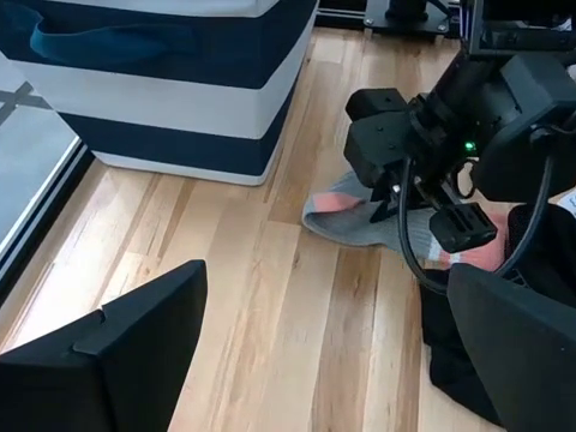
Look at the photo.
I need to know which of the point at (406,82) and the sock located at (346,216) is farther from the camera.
The point at (406,82).
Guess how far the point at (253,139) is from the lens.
Around 39.5 cm.
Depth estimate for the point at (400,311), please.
Around 37.8 cm.
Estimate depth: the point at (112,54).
Around 28.3 cm.
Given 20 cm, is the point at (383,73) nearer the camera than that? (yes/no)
No.
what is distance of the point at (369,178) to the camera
Around 31.6 cm.
